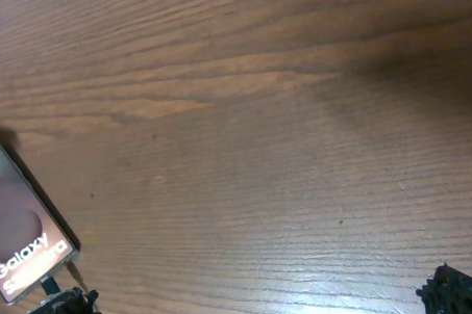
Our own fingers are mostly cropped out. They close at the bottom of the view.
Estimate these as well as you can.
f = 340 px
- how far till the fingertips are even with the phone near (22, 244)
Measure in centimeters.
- 21.0cm.
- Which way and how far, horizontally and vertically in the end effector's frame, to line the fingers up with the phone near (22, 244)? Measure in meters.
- 0.229m left and 0.125m down.
